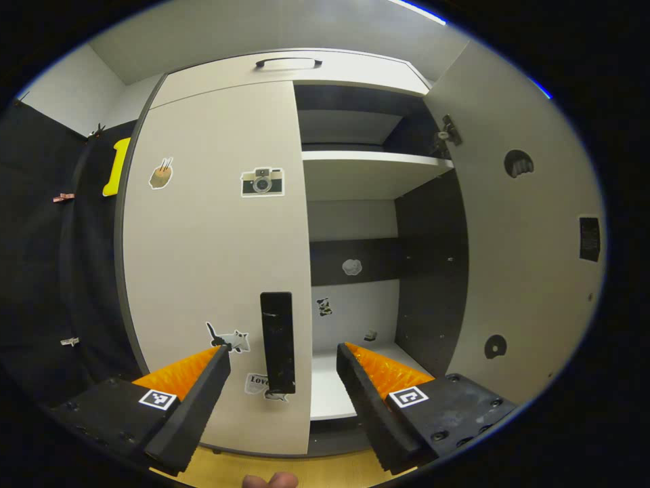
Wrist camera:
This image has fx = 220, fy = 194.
Measure how far pixel (168, 390) and pixel (256, 95) are from each other. In centimeters, please.
38.8 cm
Measure how far pixel (225, 246) and pixel (137, 216) are from each other. In centimeters, please.
14.3 cm
Measure how far pixel (165, 146) and pixel (414, 238) are from each other. In centimeters, please.
53.1 cm
From this vantage point, how far off is pixel (256, 95) in centimeters?
24.4 cm
By how much does the camera's distance to pixel (414, 238) exceed its distance to pixel (165, 146) in centimeters?
26.8 cm
What depth would a depth sensor at the camera report for pixel (137, 216) in centimeters?
20.8 cm
